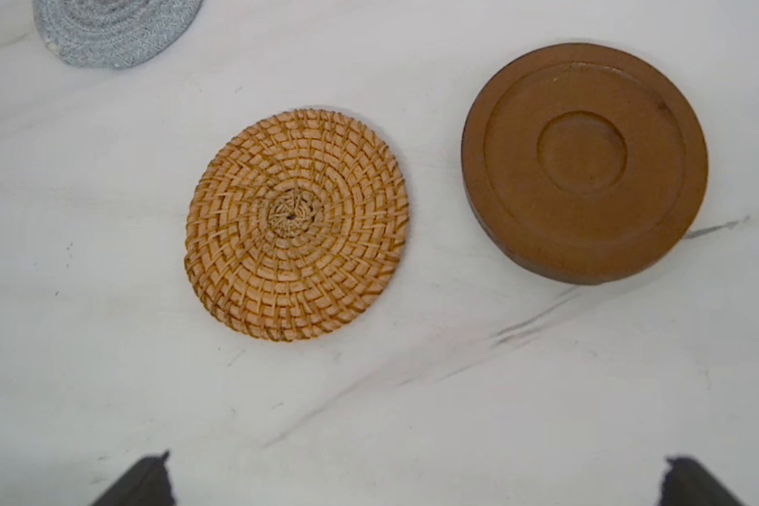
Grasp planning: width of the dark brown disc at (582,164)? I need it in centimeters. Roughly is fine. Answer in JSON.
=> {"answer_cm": 11}
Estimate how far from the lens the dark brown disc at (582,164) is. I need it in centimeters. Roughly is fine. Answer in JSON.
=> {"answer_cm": 27}
